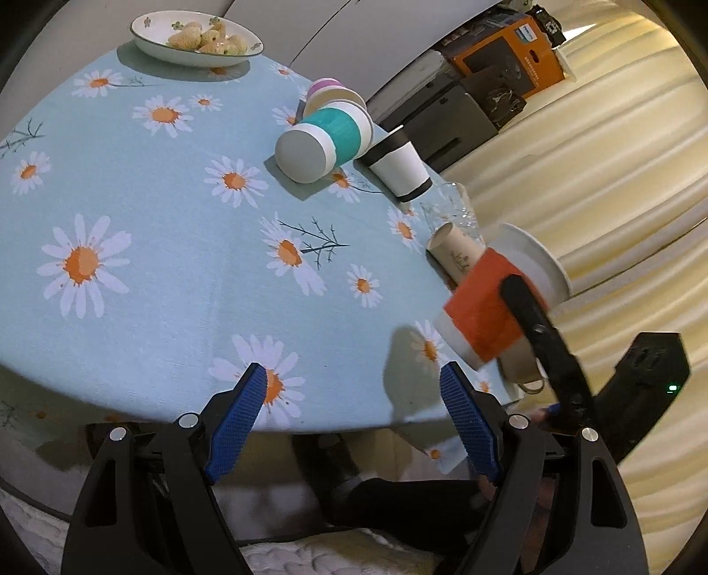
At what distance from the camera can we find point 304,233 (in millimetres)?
222

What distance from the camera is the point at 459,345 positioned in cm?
17.5

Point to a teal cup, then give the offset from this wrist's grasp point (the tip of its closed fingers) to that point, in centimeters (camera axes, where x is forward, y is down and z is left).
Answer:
[327,141], offset (7.4, -16.5, 2.3)

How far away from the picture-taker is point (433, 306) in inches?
12.59

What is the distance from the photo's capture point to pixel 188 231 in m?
0.151

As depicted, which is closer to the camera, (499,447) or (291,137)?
(499,447)

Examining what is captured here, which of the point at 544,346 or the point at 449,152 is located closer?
the point at 544,346

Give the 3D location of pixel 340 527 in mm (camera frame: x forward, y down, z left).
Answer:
(481, 555, 36)

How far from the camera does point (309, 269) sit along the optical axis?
0.211 meters

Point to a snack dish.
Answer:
(197, 37)

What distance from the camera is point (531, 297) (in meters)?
0.140

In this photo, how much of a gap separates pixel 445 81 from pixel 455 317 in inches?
51.64

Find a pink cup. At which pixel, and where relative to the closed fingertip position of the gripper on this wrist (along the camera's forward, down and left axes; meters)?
(325, 89), offset (0.115, -0.271, 0.034)

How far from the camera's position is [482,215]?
1.145m

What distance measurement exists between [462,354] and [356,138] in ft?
0.705

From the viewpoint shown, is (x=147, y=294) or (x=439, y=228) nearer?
(x=147, y=294)

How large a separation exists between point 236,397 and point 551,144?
1.399 m

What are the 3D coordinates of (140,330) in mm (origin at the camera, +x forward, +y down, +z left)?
(111, 18, 114)

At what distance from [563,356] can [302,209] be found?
0.734 feet

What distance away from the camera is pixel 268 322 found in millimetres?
169

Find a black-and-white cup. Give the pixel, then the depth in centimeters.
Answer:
(398, 170), 32.1 centimeters
